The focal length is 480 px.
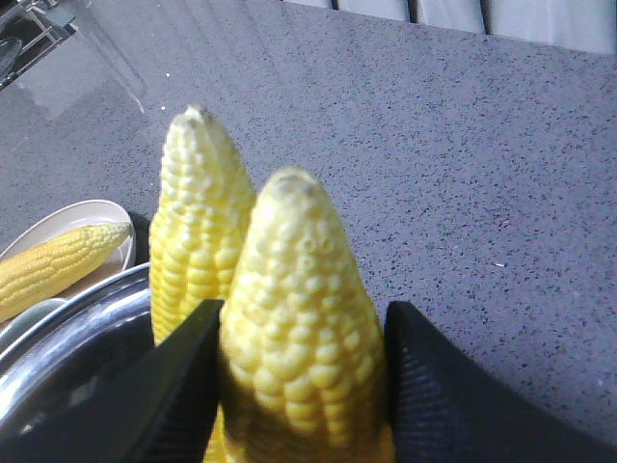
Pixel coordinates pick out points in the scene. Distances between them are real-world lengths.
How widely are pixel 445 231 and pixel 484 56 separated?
19.9 cm

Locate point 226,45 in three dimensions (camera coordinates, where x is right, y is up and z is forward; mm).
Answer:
(-125, 248, 689)

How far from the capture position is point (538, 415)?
0.072 m

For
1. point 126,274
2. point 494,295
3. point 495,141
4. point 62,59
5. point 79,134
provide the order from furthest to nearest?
point 62,59 → point 79,134 → point 495,141 → point 494,295 → point 126,274

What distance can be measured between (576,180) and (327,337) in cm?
30.4

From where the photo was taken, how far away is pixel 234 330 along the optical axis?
9.6 cm

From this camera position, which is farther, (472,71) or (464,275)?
(472,71)

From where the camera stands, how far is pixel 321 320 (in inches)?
3.54

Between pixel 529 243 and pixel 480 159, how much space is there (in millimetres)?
88

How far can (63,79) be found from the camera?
86.0cm

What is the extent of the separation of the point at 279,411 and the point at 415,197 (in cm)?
30.2

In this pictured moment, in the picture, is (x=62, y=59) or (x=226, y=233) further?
(x=62, y=59)

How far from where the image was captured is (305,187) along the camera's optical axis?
0.088 metres

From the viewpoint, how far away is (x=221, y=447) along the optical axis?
0.394 ft

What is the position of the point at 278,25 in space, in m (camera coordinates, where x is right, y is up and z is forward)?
(-0.048, 0.267, 0.665)

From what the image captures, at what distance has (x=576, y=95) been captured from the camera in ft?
1.238

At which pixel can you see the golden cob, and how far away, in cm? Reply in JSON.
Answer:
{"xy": [197, 222], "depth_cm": 12.0}

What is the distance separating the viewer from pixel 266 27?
67.6 centimetres
